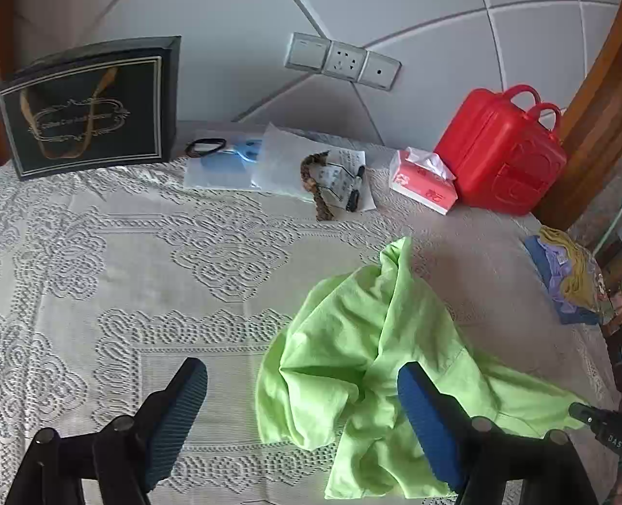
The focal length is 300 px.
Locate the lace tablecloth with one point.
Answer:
(107, 272)

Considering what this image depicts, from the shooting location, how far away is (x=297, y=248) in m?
0.359

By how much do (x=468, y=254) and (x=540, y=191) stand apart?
0.317 m

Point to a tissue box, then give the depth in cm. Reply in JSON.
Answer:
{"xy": [422, 185], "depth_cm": 47.0}

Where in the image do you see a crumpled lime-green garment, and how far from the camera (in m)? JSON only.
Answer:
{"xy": [364, 344], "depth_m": 0.241}

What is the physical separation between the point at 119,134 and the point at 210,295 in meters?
0.272

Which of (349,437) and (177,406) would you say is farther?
(349,437)

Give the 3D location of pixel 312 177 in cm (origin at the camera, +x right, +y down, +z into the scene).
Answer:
(0.3, -11.3, 44.2)

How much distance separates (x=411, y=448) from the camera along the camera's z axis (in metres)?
0.228

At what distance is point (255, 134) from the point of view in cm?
48.3

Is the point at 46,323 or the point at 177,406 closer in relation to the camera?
the point at 177,406

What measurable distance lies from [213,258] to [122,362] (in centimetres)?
14.9

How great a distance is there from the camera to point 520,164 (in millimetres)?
455

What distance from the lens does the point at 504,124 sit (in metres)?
0.403

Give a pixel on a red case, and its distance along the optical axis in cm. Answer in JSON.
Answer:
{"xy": [502, 151], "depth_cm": 42.9}

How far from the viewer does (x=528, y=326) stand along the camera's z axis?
15.93 inches

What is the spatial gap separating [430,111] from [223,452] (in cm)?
83.8

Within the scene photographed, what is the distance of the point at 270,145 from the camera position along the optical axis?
1.510 ft

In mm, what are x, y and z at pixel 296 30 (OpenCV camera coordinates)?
(-25, -463, 490)

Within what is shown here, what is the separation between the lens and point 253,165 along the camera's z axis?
0.428 meters

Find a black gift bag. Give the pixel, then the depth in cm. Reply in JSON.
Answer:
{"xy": [90, 107], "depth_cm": 27.9}
